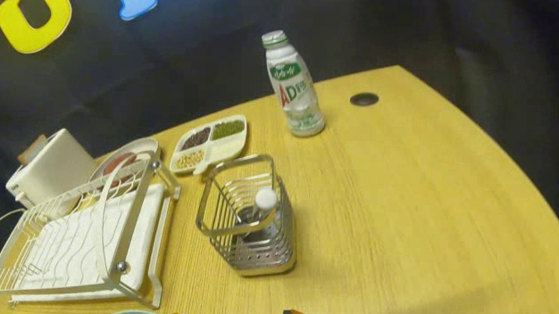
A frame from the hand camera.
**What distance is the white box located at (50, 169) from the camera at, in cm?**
Roughly 50.4 centimetres.

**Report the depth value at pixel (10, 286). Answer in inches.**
Looks like 14.1 inches.

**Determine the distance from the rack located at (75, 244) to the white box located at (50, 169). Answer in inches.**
Straight line: 9.2 inches.

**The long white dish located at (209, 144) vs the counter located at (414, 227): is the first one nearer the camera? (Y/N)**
N

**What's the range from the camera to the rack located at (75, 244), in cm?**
40.5 centimetres from the camera.

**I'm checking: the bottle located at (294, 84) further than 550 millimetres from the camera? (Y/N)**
N

